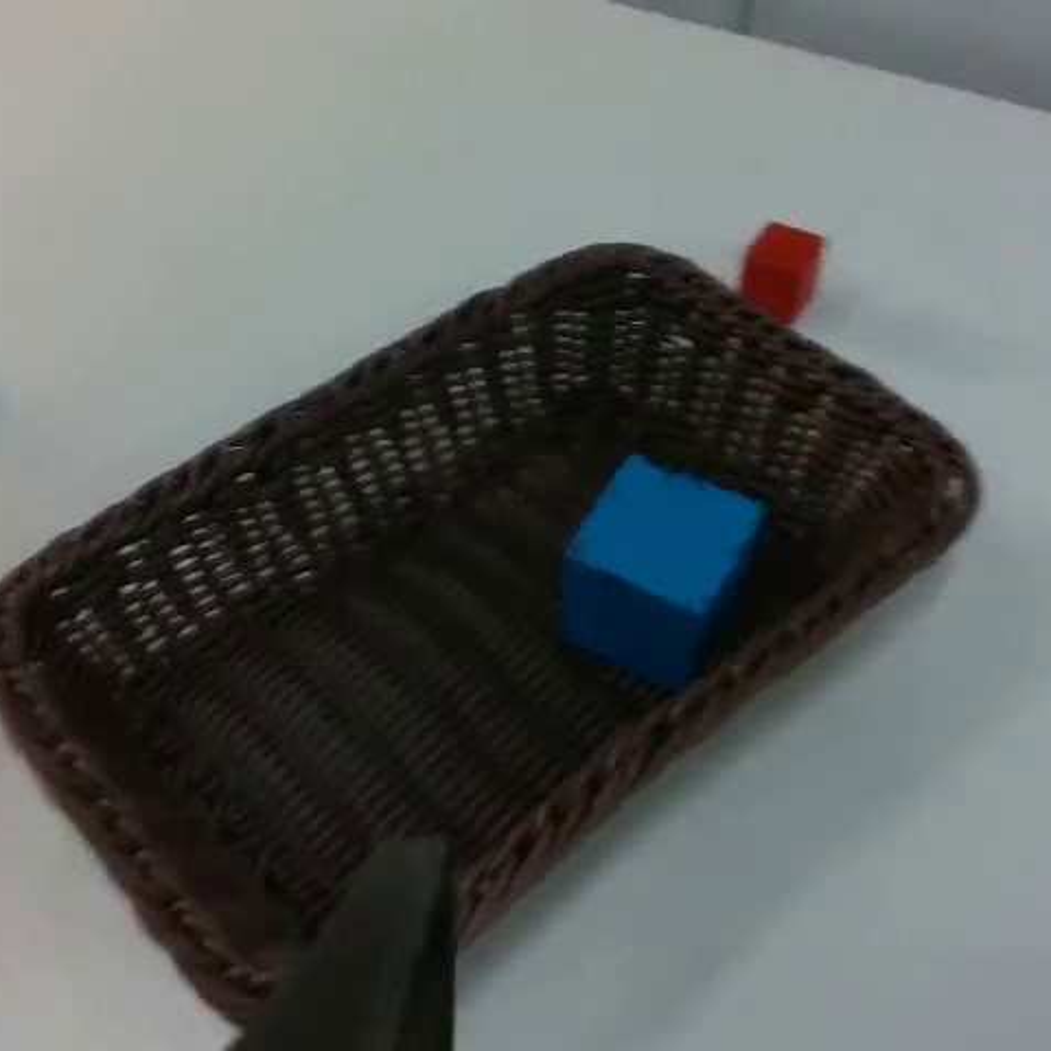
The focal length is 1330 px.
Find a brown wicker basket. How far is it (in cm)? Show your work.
Pixel: (141, 682)
Opposite edges: (101, 853), (818, 346)
Size in pixels = √((818 − 101)² + (853 − 346)²) = 878 px
True size ≈ 29.8 cm
Depth = focal length × true size ÷ size in pixels = 1330 × 29.8 ÷ 878 = 45.1 cm
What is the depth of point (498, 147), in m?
0.699
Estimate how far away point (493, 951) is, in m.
0.413
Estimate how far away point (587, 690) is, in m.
0.463
